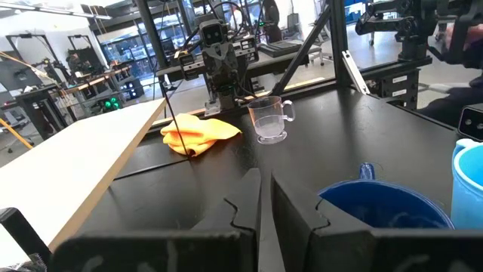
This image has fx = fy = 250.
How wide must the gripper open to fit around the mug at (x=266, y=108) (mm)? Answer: 92 millimetres.
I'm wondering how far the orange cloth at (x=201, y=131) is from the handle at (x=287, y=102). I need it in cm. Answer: 21.5 centimetres.
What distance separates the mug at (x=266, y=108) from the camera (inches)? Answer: 19.7 inches.
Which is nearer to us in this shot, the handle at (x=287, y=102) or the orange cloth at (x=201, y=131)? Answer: The handle.
